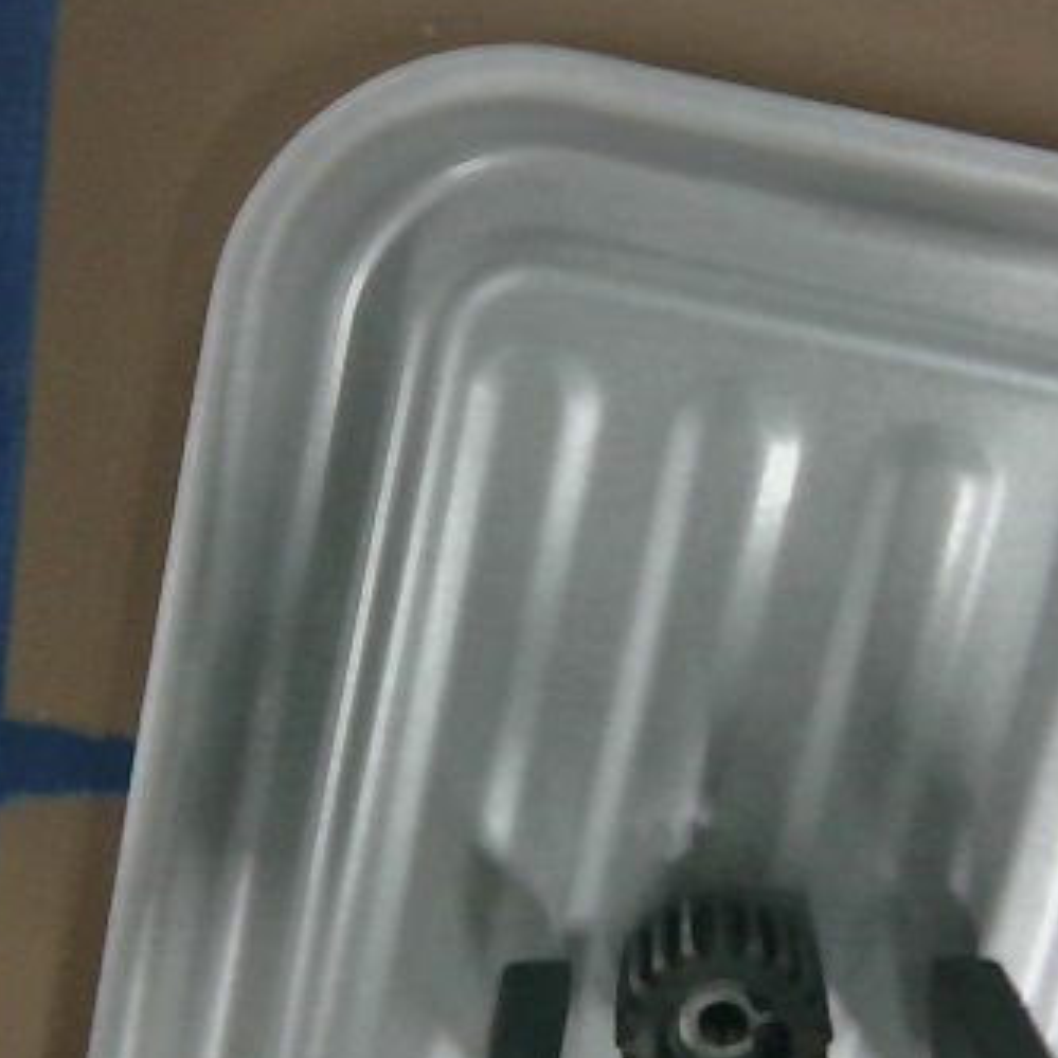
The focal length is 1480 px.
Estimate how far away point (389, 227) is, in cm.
14.2
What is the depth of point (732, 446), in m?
0.146
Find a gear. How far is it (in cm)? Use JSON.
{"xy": [722, 1027], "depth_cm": 14.8}
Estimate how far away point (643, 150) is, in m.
0.139
